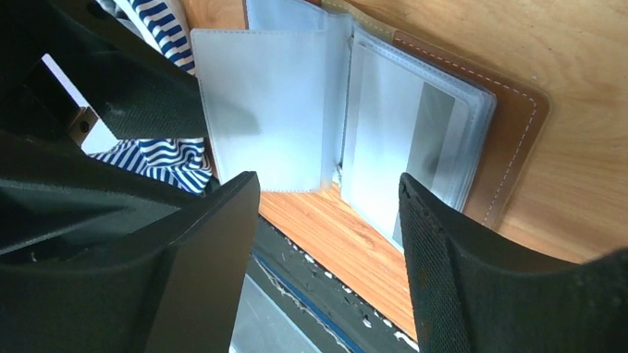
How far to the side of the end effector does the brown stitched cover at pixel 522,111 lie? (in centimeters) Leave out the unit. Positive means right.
+6.1
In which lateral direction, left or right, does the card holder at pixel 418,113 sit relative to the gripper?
right
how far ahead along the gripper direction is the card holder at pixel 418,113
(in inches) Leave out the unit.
0.6
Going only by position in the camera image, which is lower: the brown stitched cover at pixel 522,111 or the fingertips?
the fingertips
